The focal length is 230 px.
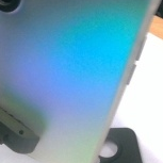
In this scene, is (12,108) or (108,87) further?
(12,108)

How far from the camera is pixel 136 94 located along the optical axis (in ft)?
1.262

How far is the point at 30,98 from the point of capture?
0.392ft

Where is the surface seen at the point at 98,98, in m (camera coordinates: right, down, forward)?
(0.007, 0.007, 0.097)

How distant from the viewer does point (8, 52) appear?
0.101 m

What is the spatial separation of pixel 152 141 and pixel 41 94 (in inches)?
9.72

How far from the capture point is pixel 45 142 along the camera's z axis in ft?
0.477

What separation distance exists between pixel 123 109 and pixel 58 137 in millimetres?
242

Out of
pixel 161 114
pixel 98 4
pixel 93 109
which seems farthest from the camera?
pixel 161 114

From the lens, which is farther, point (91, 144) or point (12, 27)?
point (91, 144)

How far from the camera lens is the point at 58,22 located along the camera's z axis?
84 millimetres

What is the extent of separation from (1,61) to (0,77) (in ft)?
0.049

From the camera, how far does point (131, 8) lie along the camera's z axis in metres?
0.073

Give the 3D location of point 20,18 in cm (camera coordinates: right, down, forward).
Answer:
(-2.4, -2.5, 8.9)

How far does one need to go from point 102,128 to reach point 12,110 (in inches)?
2.49

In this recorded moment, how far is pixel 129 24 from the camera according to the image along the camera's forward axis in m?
0.076

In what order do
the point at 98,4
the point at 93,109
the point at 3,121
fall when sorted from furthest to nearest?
1. the point at 3,121
2. the point at 93,109
3. the point at 98,4

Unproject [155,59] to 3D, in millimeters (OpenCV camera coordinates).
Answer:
(135, -41, 452)

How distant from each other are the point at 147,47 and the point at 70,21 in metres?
0.425

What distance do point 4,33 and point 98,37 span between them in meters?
0.041

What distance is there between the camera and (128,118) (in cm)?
34.8

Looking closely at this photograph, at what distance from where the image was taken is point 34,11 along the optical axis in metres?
0.085
